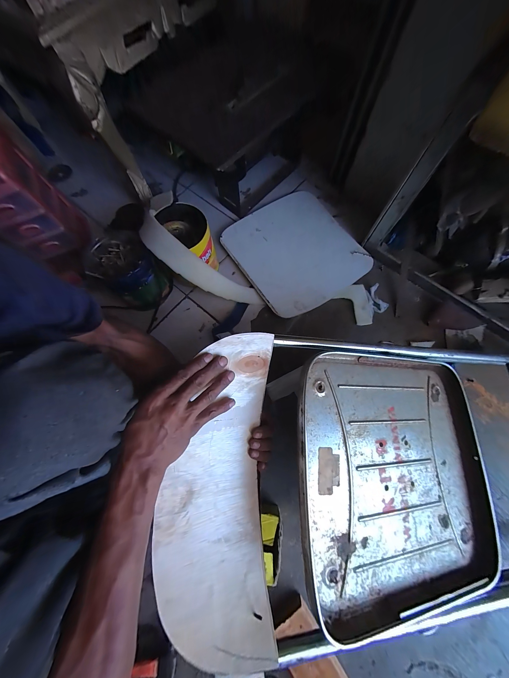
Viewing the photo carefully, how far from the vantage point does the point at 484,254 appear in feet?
1.88

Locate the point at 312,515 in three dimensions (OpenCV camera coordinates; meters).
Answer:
(0.083, 0.255, 0.312)

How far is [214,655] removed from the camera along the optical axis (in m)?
0.26

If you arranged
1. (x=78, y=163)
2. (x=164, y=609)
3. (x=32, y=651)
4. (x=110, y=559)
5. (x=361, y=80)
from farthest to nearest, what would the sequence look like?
(x=78, y=163) → (x=361, y=80) → (x=164, y=609) → (x=110, y=559) → (x=32, y=651)

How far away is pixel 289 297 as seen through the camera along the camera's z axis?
0.65 metres

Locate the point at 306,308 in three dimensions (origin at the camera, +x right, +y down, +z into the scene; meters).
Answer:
(0.150, -0.088, 0.620)

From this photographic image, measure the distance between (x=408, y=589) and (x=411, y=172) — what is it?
0.77 m

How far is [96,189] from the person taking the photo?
2.446ft

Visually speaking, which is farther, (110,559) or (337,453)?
(337,453)

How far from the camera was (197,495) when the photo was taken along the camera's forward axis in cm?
32.1

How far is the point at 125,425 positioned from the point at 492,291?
33.91 inches

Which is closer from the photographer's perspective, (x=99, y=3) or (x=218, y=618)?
(x=218, y=618)

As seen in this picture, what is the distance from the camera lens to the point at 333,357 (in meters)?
0.39

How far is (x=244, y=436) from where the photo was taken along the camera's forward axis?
1.206ft

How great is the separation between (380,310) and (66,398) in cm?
71.1

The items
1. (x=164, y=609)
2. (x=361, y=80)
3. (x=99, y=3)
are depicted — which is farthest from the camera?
(x=361, y=80)

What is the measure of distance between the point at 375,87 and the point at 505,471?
997 millimetres

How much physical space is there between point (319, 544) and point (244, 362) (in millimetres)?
278

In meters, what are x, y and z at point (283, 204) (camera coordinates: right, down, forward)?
(0.097, -0.445, 0.717)

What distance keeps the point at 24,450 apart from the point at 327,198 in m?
0.92

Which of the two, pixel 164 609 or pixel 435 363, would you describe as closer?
pixel 164 609

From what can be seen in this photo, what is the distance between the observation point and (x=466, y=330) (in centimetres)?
61.1

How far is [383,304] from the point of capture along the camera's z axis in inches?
24.87
